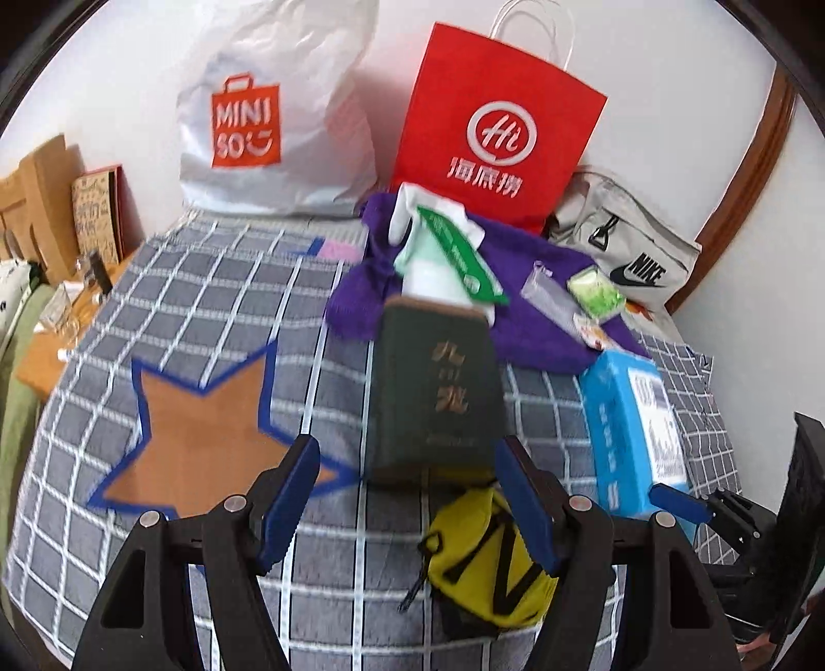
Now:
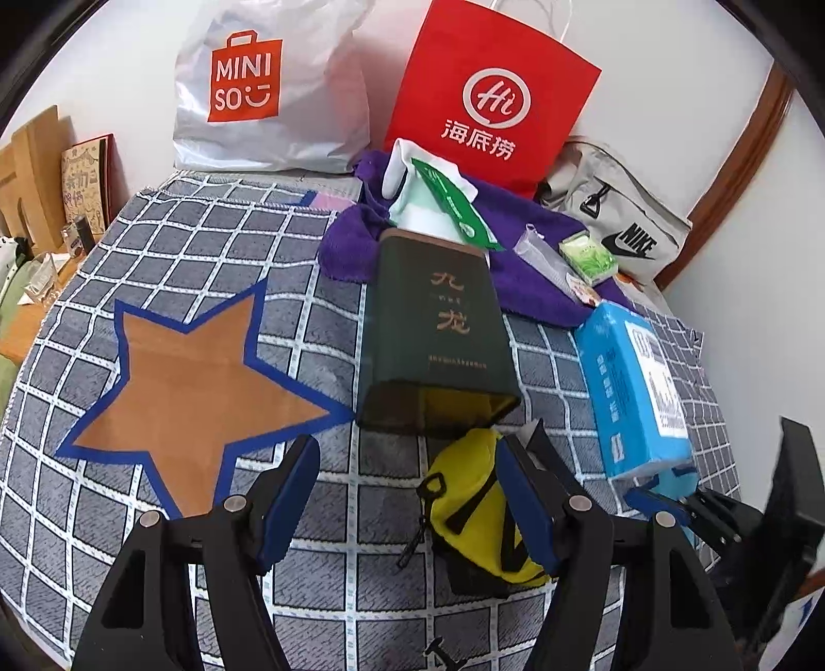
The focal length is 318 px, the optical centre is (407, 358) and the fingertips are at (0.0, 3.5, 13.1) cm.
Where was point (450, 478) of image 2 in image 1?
[448, 535]
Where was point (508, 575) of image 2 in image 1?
[499, 619]
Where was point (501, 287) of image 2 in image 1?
[505, 342]
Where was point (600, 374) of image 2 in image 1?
[601, 423]
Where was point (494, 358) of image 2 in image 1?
[490, 433]
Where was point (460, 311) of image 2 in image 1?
[459, 386]
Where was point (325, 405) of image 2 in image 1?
[335, 469]
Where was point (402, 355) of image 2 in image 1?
[402, 437]
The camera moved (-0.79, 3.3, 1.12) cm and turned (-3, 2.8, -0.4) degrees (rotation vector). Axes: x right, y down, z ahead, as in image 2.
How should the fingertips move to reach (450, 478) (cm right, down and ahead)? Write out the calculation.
Same point in image 1: (448, 535)
Lens distortion: too large to triangulate
Depth ≈ 15.9 cm
Right of the camera ≈ 2.3 cm
Down from the camera ≈ 6.3 cm
From the fingertips = (right, down, depth) − fingertips = (2.3, 6.3, 15.9) − (0.0, 3.5, 13.1) = (2.3, 2.8, 2.8) cm
Would the fingertips close on that exact spot? no
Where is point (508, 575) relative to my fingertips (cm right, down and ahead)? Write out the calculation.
Same point in image 1: (499, 619)
Lens distortion: too large to triangulate
Depth ≈ 14.0 cm
Right of the camera ≈ 5.6 cm
Down from the camera ≈ 12.1 cm
From the fingertips = (right, down, depth) − fingertips = (5.6, 12.1, 14.0) − (0.0, 3.5, 13.1) = (5.6, 8.6, 0.9) cm
Would the fingertips close on that exact spot? no
